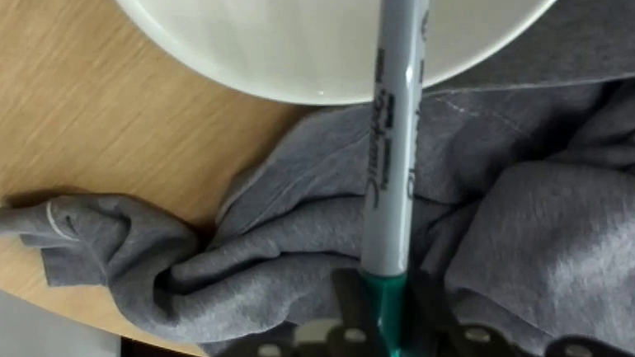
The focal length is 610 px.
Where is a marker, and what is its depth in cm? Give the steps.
Location: (379, 218)
Edge pixels: (368, 152), (414, 156)
Size in the image = √((414 - 368)² + (156 - 152)²) = 46 px
True size ≈ 1.1 cm
Depth = focal length × true size / size in the image = 610 × 1.1 / 46 = 14.6 cm
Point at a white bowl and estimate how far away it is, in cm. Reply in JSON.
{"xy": [258, 11], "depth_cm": 18.9}
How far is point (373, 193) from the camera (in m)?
0.15
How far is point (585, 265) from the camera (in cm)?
26.2
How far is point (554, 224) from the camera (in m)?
0.27
